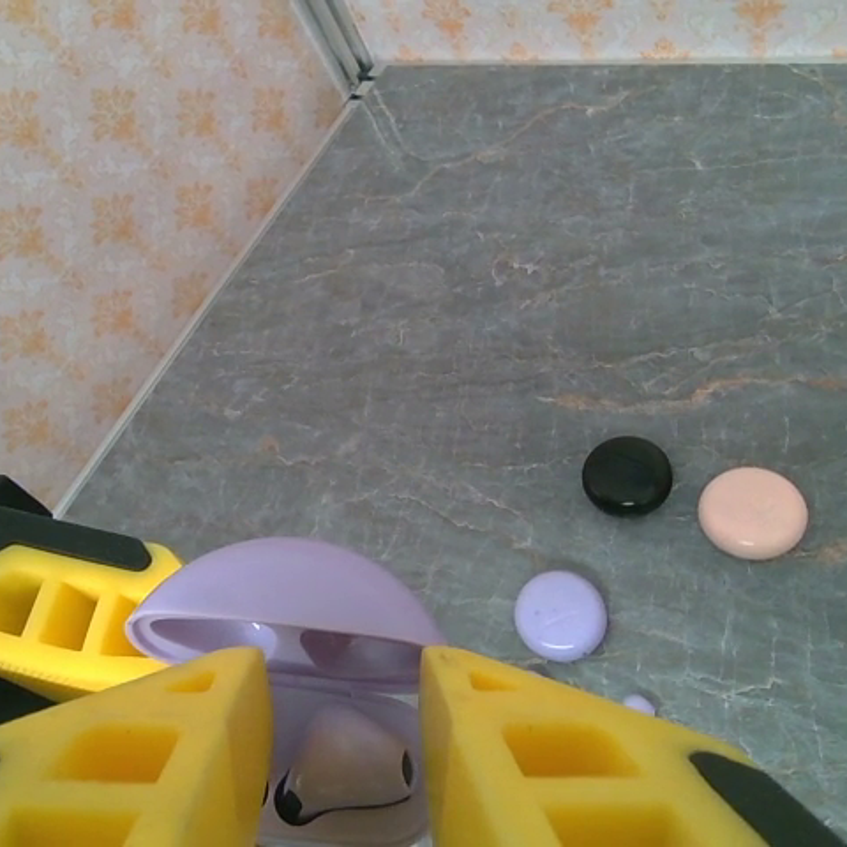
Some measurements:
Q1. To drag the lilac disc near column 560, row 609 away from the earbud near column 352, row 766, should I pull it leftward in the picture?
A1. no

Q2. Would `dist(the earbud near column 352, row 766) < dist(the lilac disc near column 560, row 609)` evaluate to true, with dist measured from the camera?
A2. yes

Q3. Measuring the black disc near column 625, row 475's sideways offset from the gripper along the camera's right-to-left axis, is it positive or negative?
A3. negative

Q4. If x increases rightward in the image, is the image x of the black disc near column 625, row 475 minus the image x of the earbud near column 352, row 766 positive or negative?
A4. positive

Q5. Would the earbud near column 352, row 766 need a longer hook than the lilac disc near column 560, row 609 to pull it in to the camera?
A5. no

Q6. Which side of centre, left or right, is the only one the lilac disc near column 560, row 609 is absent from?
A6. left

